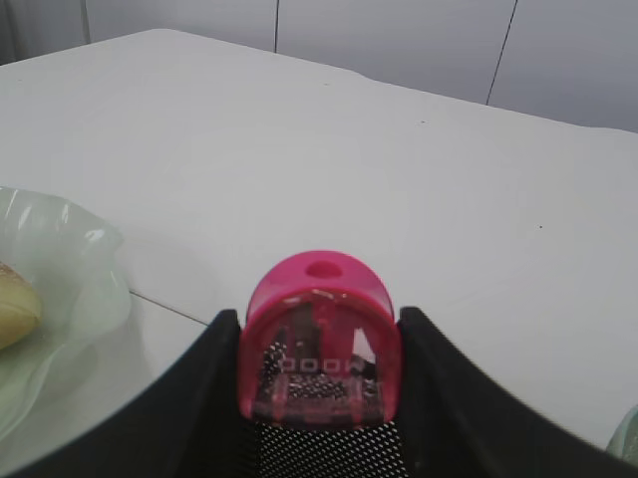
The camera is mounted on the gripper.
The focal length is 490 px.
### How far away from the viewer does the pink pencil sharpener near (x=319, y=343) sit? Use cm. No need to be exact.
10 cm

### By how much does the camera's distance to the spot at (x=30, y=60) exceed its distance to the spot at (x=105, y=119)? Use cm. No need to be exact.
17 cm

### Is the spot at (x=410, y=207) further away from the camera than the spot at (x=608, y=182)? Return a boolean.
False

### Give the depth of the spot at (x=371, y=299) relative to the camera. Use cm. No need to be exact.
10 cm

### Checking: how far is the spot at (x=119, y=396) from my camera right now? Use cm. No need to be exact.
27 cm

